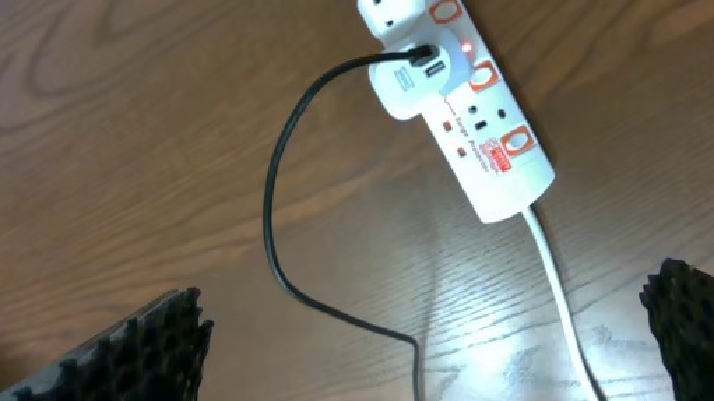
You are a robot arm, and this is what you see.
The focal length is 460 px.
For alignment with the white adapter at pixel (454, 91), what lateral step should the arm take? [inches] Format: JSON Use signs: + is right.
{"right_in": 1.3}
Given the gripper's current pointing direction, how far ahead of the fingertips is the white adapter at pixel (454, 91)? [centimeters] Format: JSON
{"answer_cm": 25.0}
